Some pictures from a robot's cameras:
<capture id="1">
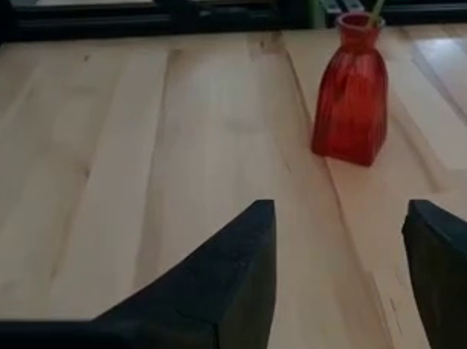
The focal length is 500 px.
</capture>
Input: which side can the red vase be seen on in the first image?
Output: right
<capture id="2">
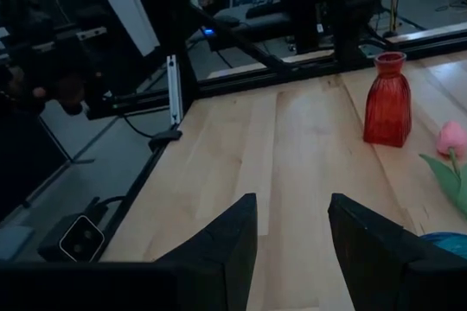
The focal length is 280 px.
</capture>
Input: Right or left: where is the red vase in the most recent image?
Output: right
